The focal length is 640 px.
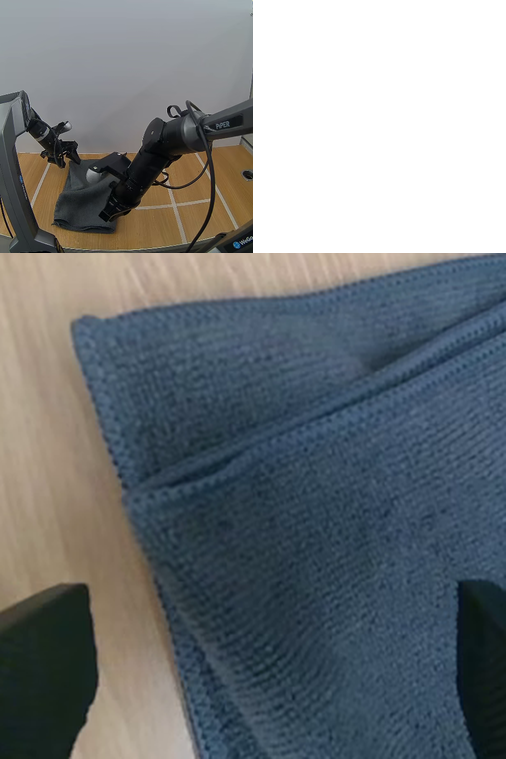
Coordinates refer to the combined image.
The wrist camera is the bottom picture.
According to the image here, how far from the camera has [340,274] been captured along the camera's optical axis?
15.7cm

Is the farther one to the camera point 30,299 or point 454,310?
point 454,310

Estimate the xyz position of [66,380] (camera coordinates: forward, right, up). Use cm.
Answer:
(14.2, -4.0, 2.7)

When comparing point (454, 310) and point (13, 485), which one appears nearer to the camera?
point (13, 485)

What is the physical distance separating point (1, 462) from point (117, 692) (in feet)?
0.182

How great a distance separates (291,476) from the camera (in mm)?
149

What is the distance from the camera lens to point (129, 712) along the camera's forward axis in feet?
0.491

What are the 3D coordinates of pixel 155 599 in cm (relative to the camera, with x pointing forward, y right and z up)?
(15.0, -2.1, -2.0)

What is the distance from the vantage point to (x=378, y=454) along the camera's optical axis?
0.154 meters

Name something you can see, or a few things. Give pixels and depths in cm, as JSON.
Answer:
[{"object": "towel", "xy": [496, 483], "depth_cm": 16.5}]

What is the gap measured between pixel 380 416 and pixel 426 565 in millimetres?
40

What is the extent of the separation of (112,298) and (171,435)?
0.034 metres

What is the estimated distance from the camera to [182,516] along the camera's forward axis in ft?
0.467

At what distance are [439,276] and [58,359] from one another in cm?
9.7

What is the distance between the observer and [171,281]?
0.480ft

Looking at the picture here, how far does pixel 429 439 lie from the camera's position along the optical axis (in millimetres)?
158

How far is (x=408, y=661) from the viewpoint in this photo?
0.159 meters
